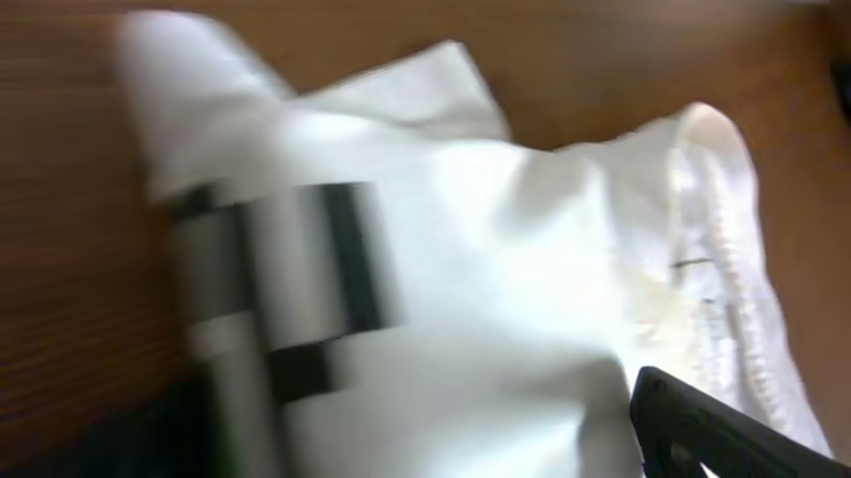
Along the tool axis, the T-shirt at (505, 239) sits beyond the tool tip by 3.2 cm.
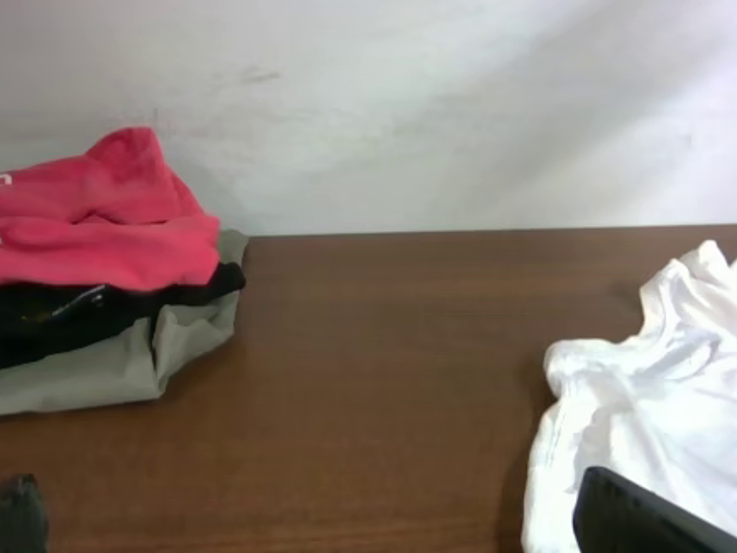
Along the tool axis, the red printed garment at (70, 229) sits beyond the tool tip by 32.2 cm.
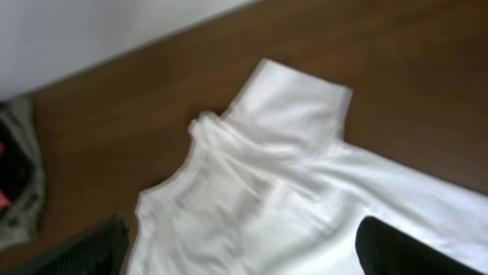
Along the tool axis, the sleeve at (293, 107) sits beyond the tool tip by 28.1 cm.
